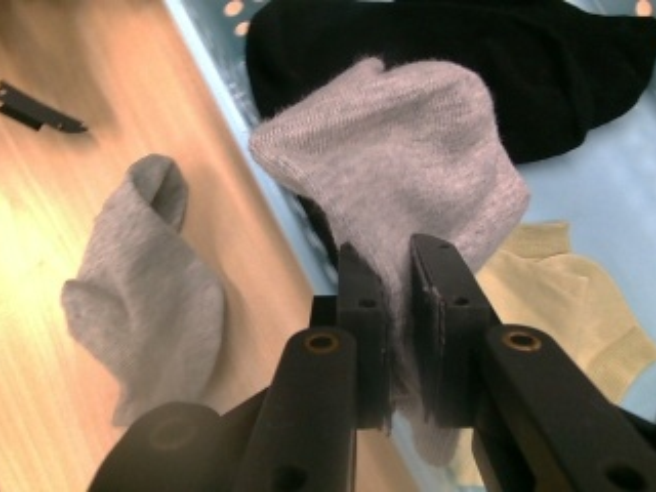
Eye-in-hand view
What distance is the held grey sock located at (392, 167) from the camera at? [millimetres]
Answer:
115mm
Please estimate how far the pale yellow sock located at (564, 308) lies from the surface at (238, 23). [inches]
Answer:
8in
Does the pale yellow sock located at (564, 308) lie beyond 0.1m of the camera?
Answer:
Yep
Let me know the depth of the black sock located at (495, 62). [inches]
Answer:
9in
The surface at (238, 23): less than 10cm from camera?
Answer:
Nope
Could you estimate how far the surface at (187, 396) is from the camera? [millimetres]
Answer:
234mm
